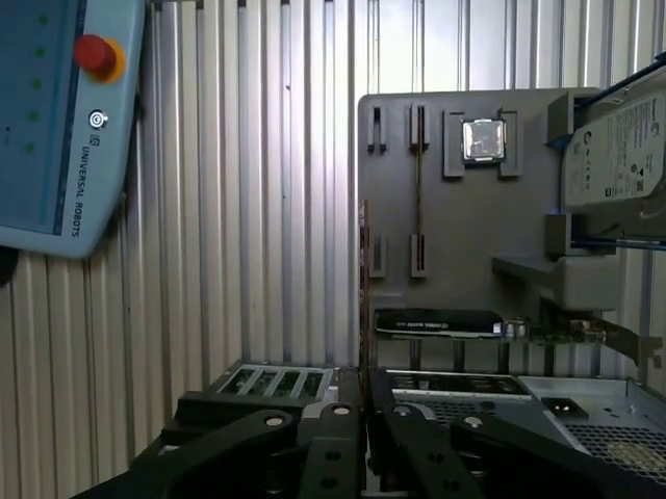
The control tablet @ [52, 135] has a depth from the camera of 14.1 in.
The camera sees the chip @ [485, 139] at a depth of 13.3 in.
When point [329, 307] and point [592, 186] are compared by distance to the camera, the closer is point [592, 186].
The distance between the lens and point [589, 386] is 13.9 in.
